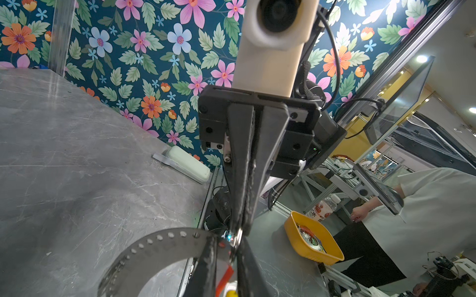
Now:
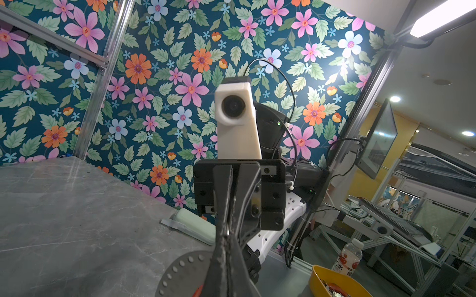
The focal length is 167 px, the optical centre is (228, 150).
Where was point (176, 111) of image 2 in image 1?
[172, 30]
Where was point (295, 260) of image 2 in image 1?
[276, 204]
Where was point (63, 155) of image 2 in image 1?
[36, 65]
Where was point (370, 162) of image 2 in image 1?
[378, 128]
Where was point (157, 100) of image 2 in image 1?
[148, 8]
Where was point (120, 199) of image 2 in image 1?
[109, 127]
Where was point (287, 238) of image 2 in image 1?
[273, 186]
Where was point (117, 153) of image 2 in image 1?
[101, 73]
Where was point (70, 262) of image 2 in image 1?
[58, 186]
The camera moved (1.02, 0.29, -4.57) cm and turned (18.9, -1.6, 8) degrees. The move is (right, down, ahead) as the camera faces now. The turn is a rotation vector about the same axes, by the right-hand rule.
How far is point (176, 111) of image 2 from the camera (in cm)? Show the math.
Match in image 1: (172, 30)
Lens distortion: small, but non-square pixels can throw off triangulation
Estimated depth ~ 71.9 cm
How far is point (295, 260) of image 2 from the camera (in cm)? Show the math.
Match in image 1: (276, 204)
Lens distortion: small, but non-square pixels can throw off triangulation
Estimated depth ~ 71.9 cm
